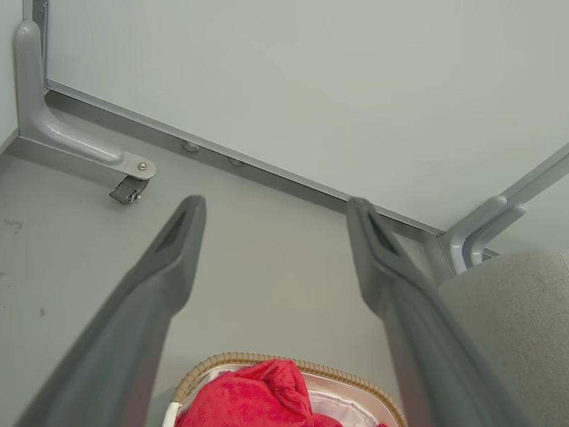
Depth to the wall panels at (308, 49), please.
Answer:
~54.2 centimetres
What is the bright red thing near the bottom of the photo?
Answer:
It is a piece of soft red fabric.
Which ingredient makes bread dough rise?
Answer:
Yeast
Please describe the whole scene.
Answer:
The camera looks down past two grey gripper fingers at a plain grey floor. A woven-rimmed basket with a pale lining and red fabric sits at the bottom edge, with a rounded grey-beige surface to the right. Large pale panels with grey supports stand across the top.
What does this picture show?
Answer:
A two-fingered gripper is held above a basket with red fabric in it, on a grey floor beside pale panels with grey supports.
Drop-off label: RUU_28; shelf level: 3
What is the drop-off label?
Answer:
The drop-off label is RUU_28.
